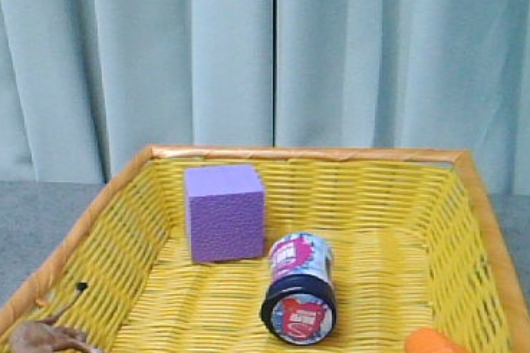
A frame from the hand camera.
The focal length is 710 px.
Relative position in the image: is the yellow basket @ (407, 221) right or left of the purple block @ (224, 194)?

right

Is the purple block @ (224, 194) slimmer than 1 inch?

no

